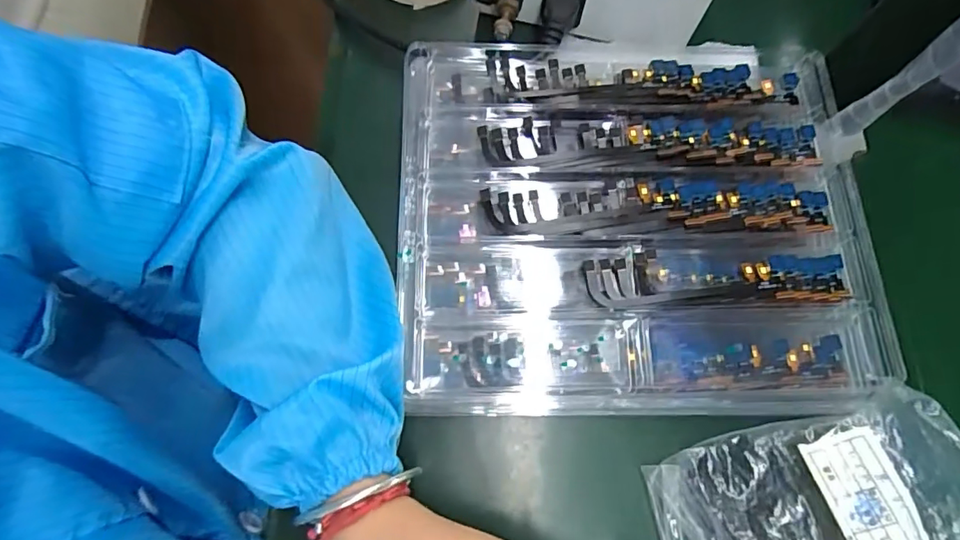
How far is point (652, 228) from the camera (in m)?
0.29
